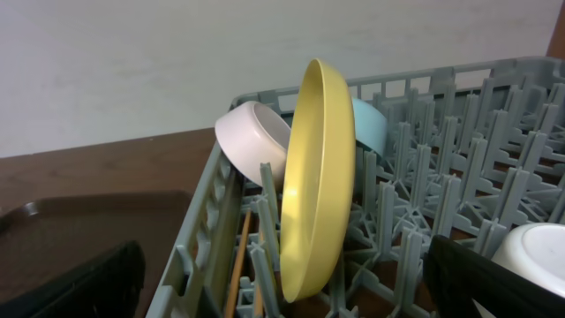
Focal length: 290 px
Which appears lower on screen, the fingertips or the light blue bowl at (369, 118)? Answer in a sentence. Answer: The fingertips are lower in the image.
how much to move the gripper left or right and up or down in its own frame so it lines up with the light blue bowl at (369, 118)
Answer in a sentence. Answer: To line the gripper up with the light blue bowl at (369, 118) in its own frame, it should move 10.2 centimetres right and 2.6 centimetres down.
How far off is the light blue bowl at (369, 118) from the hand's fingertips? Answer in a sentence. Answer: The straight-line distance between the gripper tips and the light blue bowl is 27.1 centimetres.
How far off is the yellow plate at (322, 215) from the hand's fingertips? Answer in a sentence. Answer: The straight-line distance between the gripper tips and the yellow plate is 5.5 centimetres.
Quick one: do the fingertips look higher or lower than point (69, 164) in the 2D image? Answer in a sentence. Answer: In the 2D image, the fingertips appear lower than point (69, 164).
